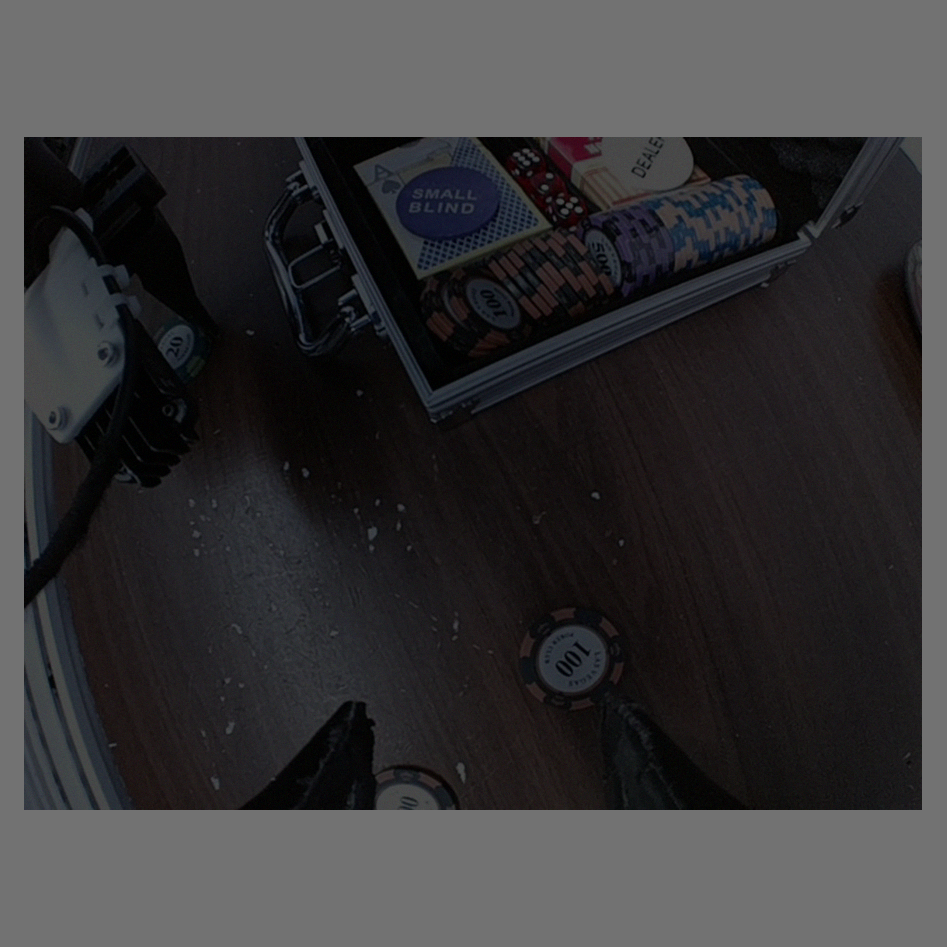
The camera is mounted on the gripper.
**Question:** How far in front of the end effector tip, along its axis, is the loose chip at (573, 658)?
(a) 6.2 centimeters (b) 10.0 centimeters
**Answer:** a

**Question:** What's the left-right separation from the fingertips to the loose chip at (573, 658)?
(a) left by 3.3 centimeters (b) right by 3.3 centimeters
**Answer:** b

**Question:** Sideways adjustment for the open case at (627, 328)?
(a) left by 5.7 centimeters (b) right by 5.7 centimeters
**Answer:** b

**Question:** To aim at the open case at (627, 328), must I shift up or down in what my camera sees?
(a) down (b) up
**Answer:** b

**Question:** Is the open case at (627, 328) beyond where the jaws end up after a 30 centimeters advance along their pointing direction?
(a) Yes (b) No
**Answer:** b

